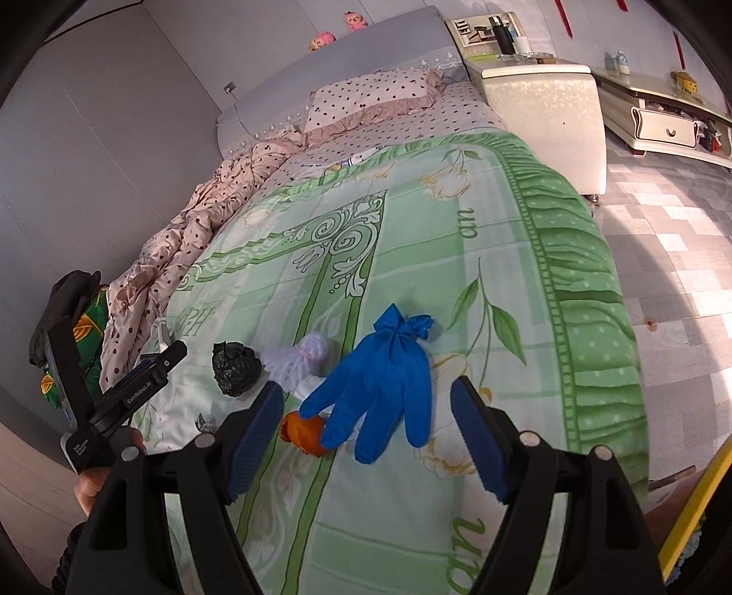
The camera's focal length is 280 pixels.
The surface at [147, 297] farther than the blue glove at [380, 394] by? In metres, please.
Around 0.616 m
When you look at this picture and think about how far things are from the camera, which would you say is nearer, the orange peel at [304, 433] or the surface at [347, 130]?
The orange peel at [304, 433]
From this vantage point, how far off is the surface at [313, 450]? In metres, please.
Around 0.236 m
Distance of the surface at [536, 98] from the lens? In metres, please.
Around 0.623 m
